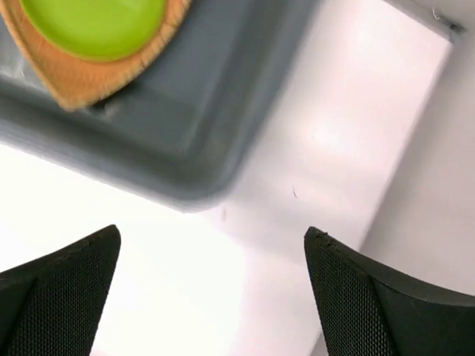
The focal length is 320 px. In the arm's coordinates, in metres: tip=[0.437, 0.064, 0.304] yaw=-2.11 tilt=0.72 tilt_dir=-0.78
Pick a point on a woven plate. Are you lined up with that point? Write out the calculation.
Woven plate: at (79, 82)
Spot straight below the gripper: (186, 185)
Offset right in the picture ≈ -0.107 m
Offset up in the picture ≈ 0.103 m
Picture right, in the arm's axes = (cos(yaw), sin(yaw)) = (cos(-2.11), sin(-2.11)) = (-0.513, -0.858)
Picture up, in the arm's axes = (-sin(yaw), cos(yaw)) = (0.858, -0.513)
Move = offset right × picture right + offset up × picture up = -0.107 × (-0.513, -0.858) + 0.103 × (0.858, -0.513) = (0.143, 0.039) m
Goal = tip + move = (0.437, 0.064) + (0.143, 0.039) = (0.580, 0.103) m
Distance to move = √(0.143² + 0.039²) = 0.148 m
Lined up (within 0.02 m)? 0.148 ≥ 0.02, so no
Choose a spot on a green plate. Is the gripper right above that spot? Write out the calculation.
Green plate: at (95, 30)
Spot straight below the gripper: (186, 185)
Offset right in the picture ≈ -0.089 m
Offset up in the picture ≈ 0.161 m
Picture right, in the arm's axes = (cos(yaw), sin(yaw)) = (cos(-2.11), sin(-2.11)) = (-0.513, -0.858)
Picture up, in the arm's axes = (-sin(yaw), cos(yaw)) = (0.858, -0.513)
Move = offset right × picture right + offset up × picture up = -0.089 × (-0.513, -0.858) + 0.161 × (0.858, -0.513) = (0.184, -0.006) m
Goal = tip + move = (0.437, 0.064) + (0.184, -0.006) = (0.621, 0.058) m
Distance to move = √(0.184² + (-0.006)²) = 0.184 m
Lined up (within 0.02 m)? 0.184 ≥ 0.02, so no
